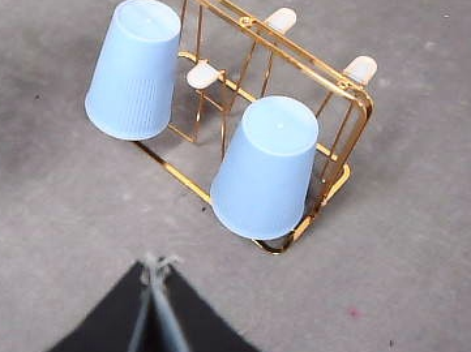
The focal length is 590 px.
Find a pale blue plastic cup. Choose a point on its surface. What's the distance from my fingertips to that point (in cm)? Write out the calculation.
Where the fingertips would meet: pixel (162, 302), depth ≈ 12.3 cm
Pale blue plastic cup: pixel (131, 88), depth ≈ 47.8 cm
Forward = object depth − fingertip depth = 47.8 − 12.3 = 35.5 cm
Right of the fingertips ≈ -2.3 cm
Down from the fingertips ≈ -8.9 cm
Total distance = √(forward² + right² + down²) = √(35.5² + (-2.3)² + (-8.9)²) = 36.7 cm
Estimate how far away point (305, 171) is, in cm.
43.6
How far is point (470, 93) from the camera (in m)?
0.630
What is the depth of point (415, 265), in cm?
52.9
